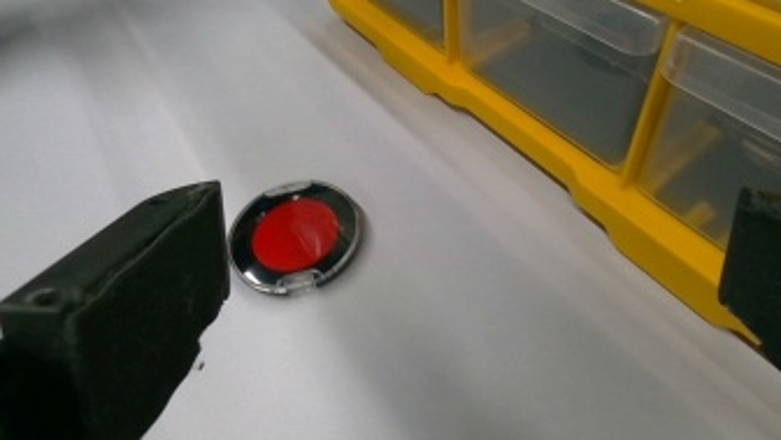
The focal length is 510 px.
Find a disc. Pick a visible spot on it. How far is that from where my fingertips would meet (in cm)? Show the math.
Where the fingertips would meet: at (462, 190), depth ≈ 11.2 cm
Disc: at (294, 236), depth ≈ 23.5 cm
Forward = object depth - fingertip depth = 23.5 - 11.2 = 12.3 cm
Right of the fingertips ≈ -6.8 cm
Down from the fingertips ≈ 2.9 cm
Total distance = √(forward² + right² + down²) = √(12.3² + (-6.8)² + 2.9²) = 14.4 cm
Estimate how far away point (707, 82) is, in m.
0.16
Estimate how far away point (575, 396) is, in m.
0.18
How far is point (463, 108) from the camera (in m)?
0.30
